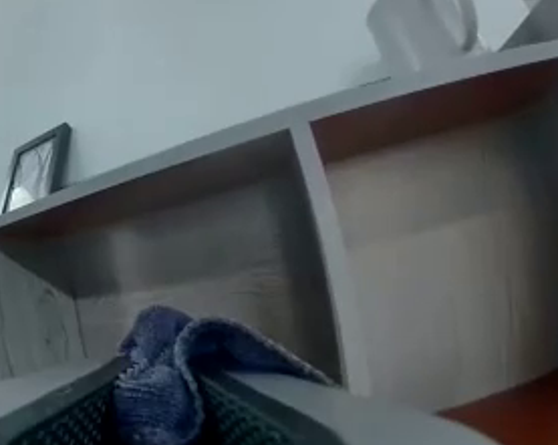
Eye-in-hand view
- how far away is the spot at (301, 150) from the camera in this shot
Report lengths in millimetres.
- approx. 181 mm
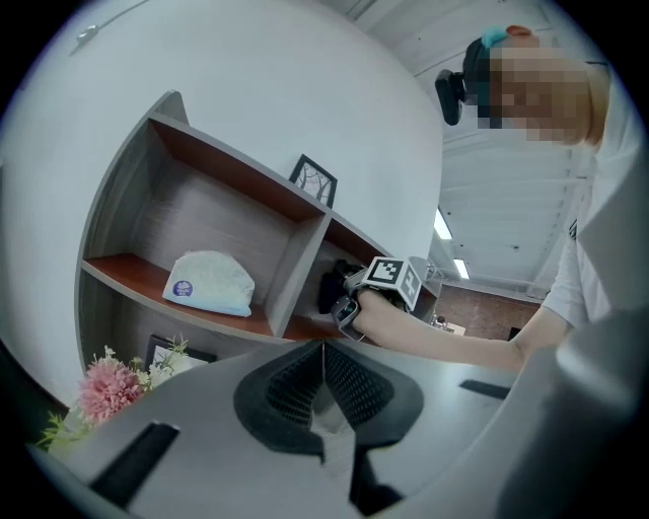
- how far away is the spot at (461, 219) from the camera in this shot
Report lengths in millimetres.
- approx. 1842 mm
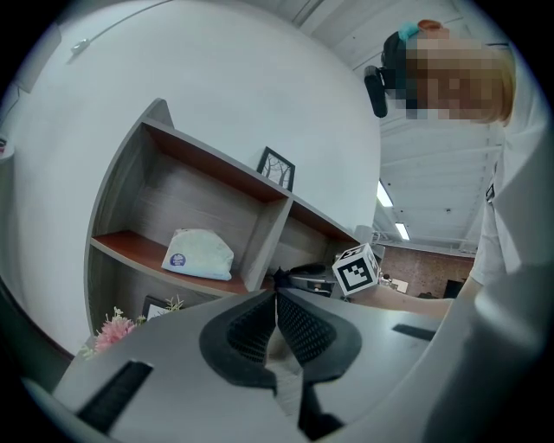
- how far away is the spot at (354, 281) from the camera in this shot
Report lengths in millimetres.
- approx. 208 mm
